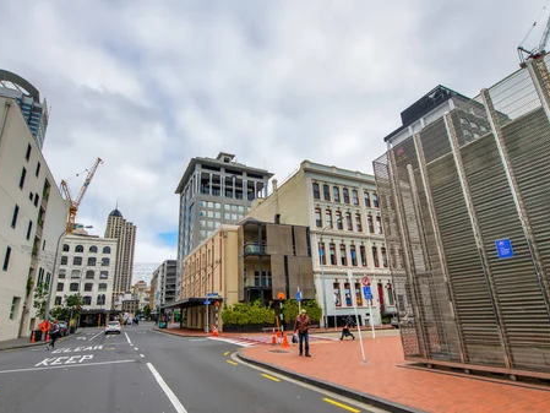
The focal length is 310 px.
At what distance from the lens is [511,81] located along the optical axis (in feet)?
25.8

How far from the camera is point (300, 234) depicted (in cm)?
3616

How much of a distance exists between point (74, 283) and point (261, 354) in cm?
7016

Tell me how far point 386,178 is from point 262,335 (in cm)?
2045

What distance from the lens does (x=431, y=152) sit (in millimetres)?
9880

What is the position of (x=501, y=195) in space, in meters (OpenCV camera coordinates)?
(5.45, -0.26, 7.99)

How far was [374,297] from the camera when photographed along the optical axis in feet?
123

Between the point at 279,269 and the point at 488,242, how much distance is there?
26.6m

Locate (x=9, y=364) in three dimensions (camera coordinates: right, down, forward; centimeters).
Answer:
(-1055, 627, 1159)

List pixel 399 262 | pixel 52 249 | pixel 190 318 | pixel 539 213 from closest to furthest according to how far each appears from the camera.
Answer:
pixel 539 213 → pixel 399 262 → pixel 52 249 → pixel 190 318

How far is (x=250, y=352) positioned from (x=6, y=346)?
1663cm

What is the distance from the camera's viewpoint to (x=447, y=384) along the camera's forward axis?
7.29m

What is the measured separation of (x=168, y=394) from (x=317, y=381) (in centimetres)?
359

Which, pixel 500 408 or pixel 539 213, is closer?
pixel 500 408

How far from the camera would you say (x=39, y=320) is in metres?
35.9

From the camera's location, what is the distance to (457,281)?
8.79m

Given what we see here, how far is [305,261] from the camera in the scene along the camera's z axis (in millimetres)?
35224

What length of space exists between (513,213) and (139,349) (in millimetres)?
17668

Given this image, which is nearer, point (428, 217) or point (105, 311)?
point (428, 217)

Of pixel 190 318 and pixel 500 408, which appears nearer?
pixel 500 408

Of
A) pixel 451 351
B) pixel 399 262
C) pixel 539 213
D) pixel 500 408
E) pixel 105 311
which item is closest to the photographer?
pixel 500 408

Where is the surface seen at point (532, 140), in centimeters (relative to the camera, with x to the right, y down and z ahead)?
(577, -149, 750)

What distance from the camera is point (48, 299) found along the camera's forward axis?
90.6 ft
